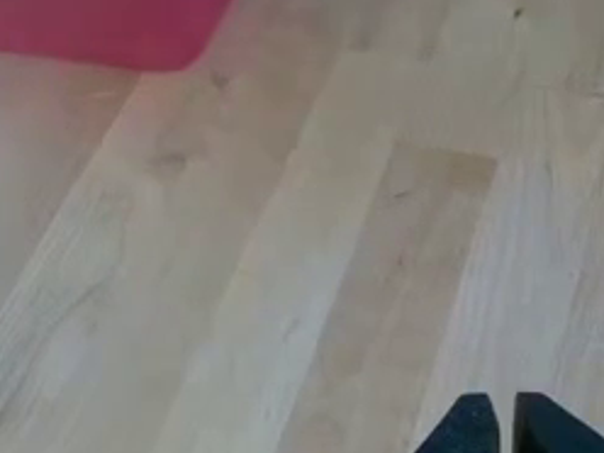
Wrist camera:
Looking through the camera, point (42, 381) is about 33.2cm away.
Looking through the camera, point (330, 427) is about 29.3cm away.
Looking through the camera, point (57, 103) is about 42.3cm away.
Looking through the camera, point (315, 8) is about 42.4cm away.
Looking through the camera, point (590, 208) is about 32.1cm away.
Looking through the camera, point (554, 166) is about 33.7cm away.
